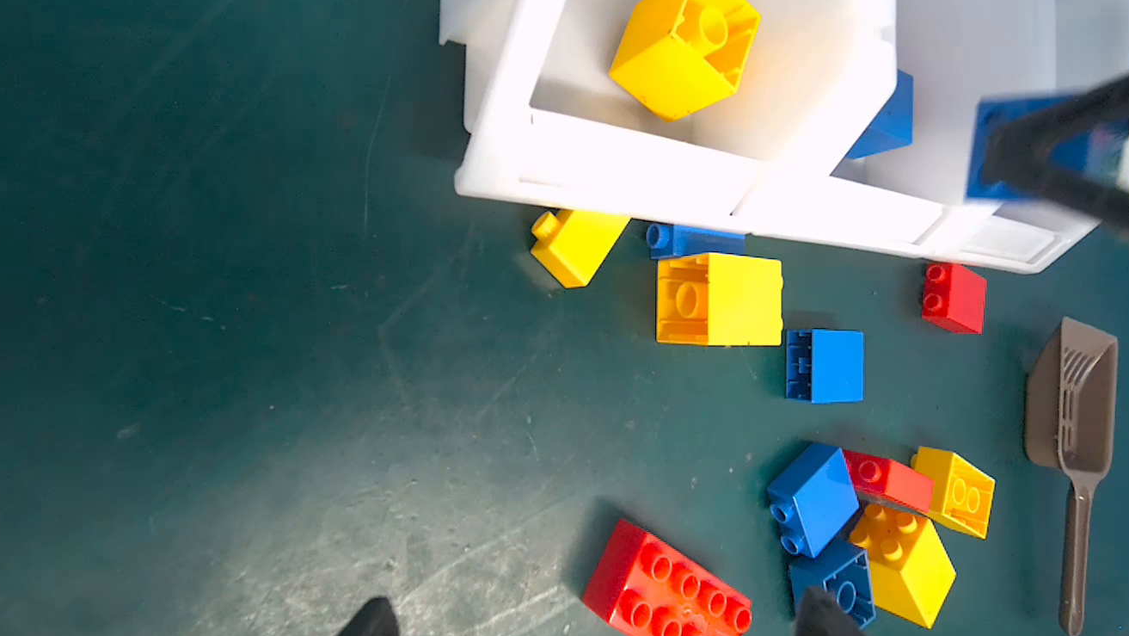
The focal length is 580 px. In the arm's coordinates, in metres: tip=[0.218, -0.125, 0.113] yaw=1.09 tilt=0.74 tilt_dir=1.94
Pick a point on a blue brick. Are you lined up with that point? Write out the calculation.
Blue brick: at (814, 499)
Going straight down, the gripper lands at: (420, 462)
Error right in the image ≈ 0.171 m
Error up in the image ≈ -0.034 m
Image right, in the arm's axes = (cos(yaw), sin(yaw)) = (cos(1.09), sin(1.09)) = (0.462, 0.887)
Image up, in the arm's axes = (-sin(yaw), cos(yaw)) = (-0.887, 0.462)
Move = error right * image right + error up * image up = 0.171 * (0.462, 0.887) + (-0.034) * (-0.887, 0.462) = (0.109, 0.136) m
Goal = tip + move = (0.218, -0.125) + (0.109, 0.136) = (0.327, 0.011) m
Distance to move = sqrt(0.109^2 + 0.136^2) = 0.174 m
Lined up (within 0.02 m)? 0.174 >= 0.02, so no
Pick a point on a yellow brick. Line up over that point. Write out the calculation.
Yellow brick: at (963, 492)
Going straight down, the gripper lands at: (420, 462)
Error right in the image ≈ 0.285 m
Error up in the image ≈ -0.047 m
Image right, in the arm's axes = (cos(yaw), sin(yaw)) = (cos(1.09), sin(1.09)) = (0.462, 0.887)
Image up, in the arm's axes = (-sin(yaw), cos(yaw)) = (-0.887, 0.462)
Move = error right * image right + error up * image up = 0.285 * (0.462, 0.887) + (-0.047) * (-0.887, 0.462) = (0.173, 0.231) m
Goal = tip + move = (0.218, -0.125) + (0.173, 0.231) = (0.391, 0.106) m
Distance to move = sqrt(0.173^2 + 0.231^2) = 0.289 m
Already lined up (within 0.02 m)? 0.289 >= 0.02, so no
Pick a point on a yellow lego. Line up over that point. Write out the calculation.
Yellow lego: at (717, 291)
Going straight down, the gripper lands at: (420, 462)
Error right in the image ≈ 0.098 m
Error up in the image ≈ 0.051 m
Image right, in the arm's axes = (cos(yaw), sin(yaw)) = (cos(1.09), sin(1.09)) = (0.462, 0.887)
Image up, in the arm's axes = (-sin(yaw), cos(yaw)) = (-0.887, 0.462)
Move = error right * image right + error up * image up = 0.098 * (0.462, 0.887) + 0.051 * (-0.887, 0.462) = (0.000, 0.110) m
Goal = tip + move = (0.218, -0.125) + (0.000, 0.110) = (0.218, -0.015) m
Distance to move = sqrt(0.000^2 + 0.110^2) = 0.110 m
Already lined up (within 0.02 m)? 0.110 >= 0.02, so no
